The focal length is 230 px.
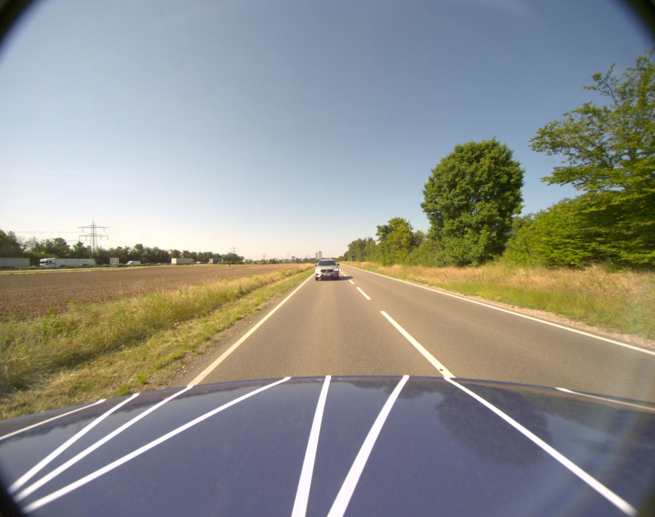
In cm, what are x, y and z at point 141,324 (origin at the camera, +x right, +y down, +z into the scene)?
(-456, 153, 559)

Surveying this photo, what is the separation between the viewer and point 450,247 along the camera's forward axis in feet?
52.6

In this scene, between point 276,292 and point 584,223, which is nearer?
point 584,223

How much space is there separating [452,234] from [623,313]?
10.3 metres

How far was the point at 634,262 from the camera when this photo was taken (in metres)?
7.28

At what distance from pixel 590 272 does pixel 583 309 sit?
4264mm

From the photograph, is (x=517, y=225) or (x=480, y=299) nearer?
(x=480, y=299)

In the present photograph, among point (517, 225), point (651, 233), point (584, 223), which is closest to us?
point (651, 233)

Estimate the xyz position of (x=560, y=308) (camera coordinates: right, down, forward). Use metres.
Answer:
(6.36, 1.29, 6.31)

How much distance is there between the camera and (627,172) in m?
6.92

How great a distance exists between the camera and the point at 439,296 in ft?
31.8

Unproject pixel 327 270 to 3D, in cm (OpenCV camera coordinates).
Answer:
(-10, 72, 1729)

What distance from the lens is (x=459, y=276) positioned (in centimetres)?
1455

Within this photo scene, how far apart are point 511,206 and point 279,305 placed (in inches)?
612

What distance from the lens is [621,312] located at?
17.4ft

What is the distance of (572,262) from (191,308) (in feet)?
46.8

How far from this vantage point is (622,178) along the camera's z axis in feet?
25.8

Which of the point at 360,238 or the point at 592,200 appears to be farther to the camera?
the point at 360,238

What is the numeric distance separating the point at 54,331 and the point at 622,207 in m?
16.4

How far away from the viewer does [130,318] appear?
6051mm

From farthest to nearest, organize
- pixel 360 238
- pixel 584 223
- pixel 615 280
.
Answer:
1. pixel 360 238
2. pixel 584 223
3. pixel 615 280

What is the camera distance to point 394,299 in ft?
30.7

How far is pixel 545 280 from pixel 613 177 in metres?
3.91
